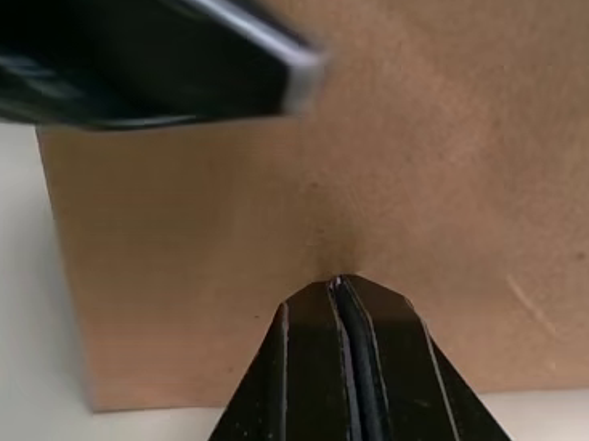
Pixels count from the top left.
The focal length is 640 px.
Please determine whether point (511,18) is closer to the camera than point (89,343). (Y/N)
Y
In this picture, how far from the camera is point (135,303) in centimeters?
9.9
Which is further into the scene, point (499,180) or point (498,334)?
point (498,334)
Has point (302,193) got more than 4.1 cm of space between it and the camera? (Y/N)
Y
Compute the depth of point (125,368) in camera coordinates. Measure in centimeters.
11.0
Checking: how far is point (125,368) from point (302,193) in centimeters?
4.9
